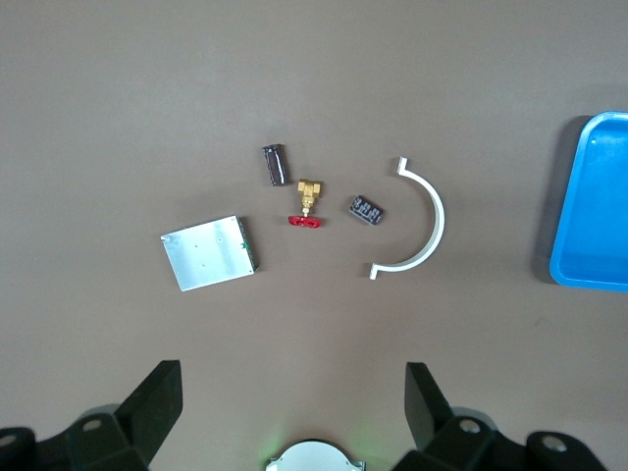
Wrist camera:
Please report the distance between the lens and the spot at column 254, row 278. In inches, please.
It's roughly 25.8 in from the lens.

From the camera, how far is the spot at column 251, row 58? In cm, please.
Looks like 57.2 cm.

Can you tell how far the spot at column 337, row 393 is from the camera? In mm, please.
Its depth is about 700 mm.

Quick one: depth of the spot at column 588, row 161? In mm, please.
Depth: 577 mm.

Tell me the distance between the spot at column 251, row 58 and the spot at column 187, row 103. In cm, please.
About 12.2 cm.

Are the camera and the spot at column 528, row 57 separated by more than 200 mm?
yes

